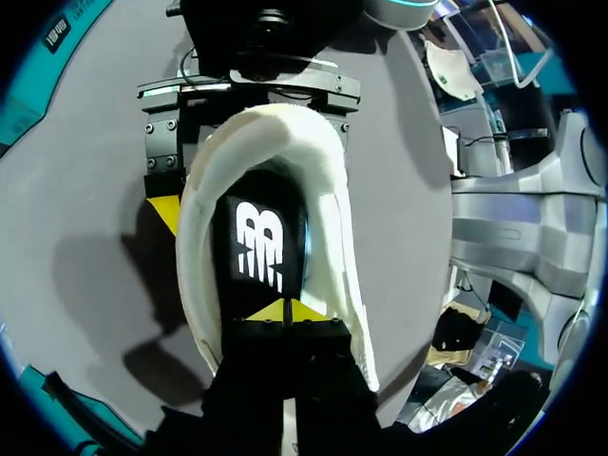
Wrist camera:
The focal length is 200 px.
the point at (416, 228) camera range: 24cm
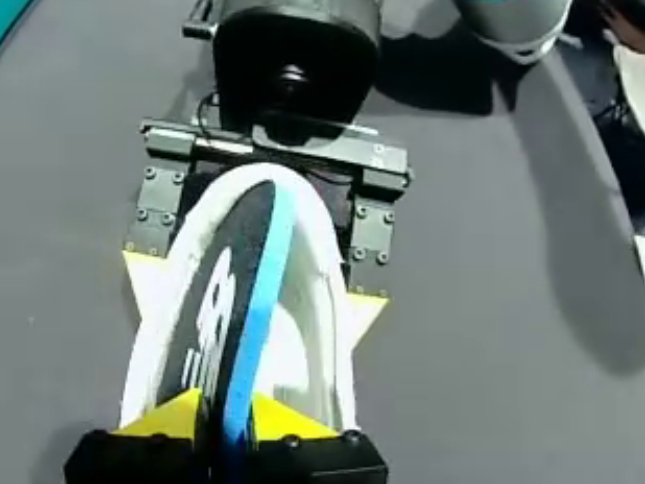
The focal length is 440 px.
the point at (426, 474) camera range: 22cm
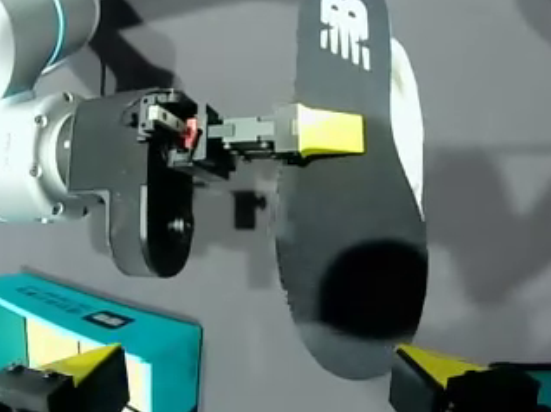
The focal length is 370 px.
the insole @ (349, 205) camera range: 20cm
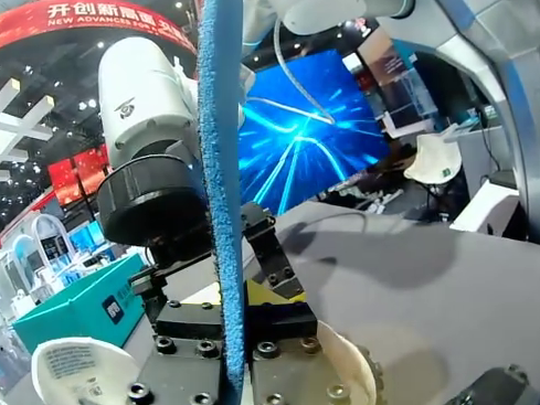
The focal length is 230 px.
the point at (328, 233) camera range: 53cm
